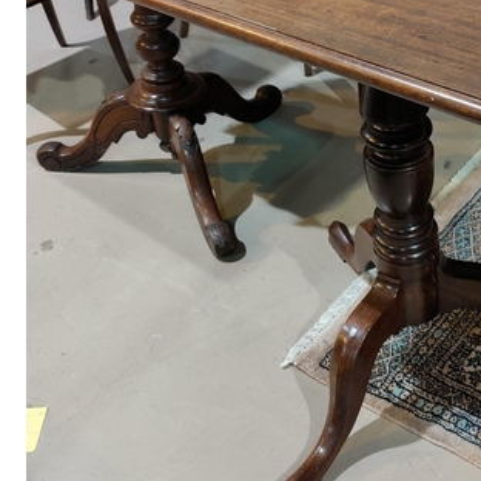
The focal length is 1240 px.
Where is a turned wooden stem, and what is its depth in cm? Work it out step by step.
Position in the image: (403, 198)
Edge pixels: (384, 93), (418, 321)
Size in pixels = √((418 - 384)² + (321 - 93)²) = 231 px
Real size ≈ 34.0 cm
Depth = focal length · real size / size in pixels = 1240 · 34.0 / 231 = 182.5 cm
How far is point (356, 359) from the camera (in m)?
1.866
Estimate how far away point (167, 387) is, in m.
2.090
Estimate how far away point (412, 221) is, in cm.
186.7
